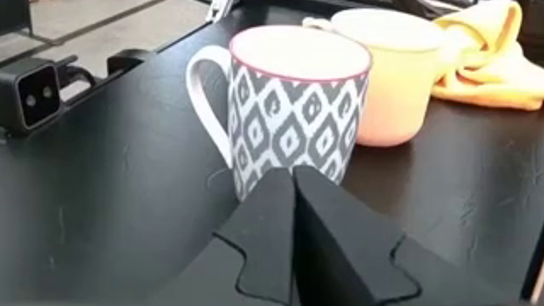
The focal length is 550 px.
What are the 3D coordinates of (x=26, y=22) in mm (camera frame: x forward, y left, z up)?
(2609, 1220, 642)

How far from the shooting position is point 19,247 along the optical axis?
31.1 centimetres

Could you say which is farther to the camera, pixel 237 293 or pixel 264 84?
pixel 264 84

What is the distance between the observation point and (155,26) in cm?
290.6

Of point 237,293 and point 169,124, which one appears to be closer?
point 237,293

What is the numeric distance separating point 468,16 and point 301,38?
325mm

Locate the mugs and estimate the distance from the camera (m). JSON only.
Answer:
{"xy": [293, 118], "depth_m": 0.302}

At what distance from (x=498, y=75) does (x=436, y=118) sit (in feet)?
0.318

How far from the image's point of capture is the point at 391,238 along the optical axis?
0.076m

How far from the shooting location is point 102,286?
0.294m

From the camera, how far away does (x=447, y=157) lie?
1.453 feet

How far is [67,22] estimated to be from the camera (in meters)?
2.808

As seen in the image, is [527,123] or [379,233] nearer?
[379,233]

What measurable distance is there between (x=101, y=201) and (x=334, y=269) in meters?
0.301

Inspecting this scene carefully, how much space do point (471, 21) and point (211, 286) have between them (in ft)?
1.918

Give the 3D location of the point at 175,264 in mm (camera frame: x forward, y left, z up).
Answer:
(313, 54, -62)

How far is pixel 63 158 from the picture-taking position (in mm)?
390

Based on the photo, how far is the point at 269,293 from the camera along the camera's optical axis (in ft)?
0.205
